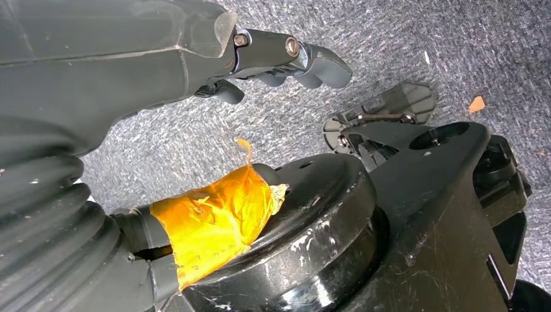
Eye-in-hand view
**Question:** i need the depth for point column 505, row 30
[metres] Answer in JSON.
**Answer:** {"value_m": 0.46}

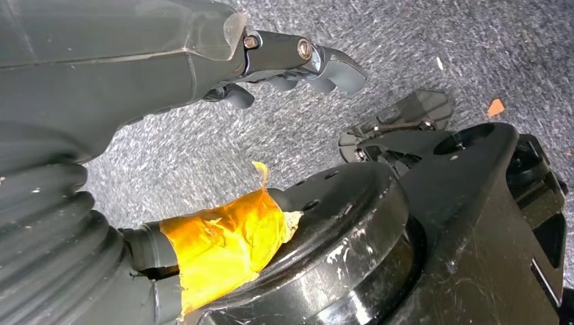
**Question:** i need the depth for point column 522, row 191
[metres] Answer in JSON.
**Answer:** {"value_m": 0.18}

